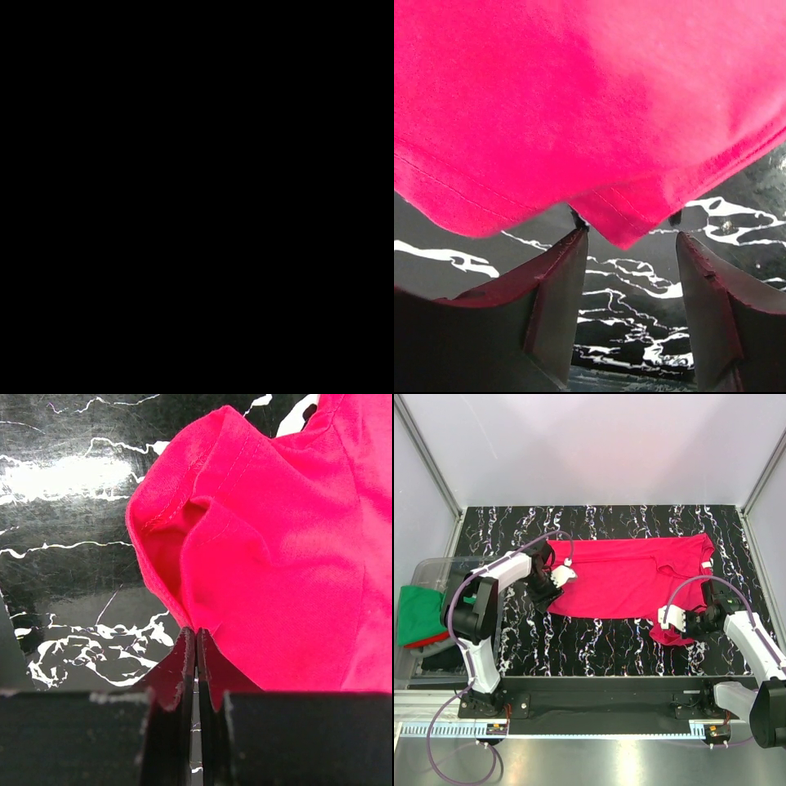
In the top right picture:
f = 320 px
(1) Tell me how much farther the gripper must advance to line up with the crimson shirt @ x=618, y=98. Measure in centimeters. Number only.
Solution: 1.2
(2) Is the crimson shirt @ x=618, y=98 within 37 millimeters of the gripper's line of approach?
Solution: no
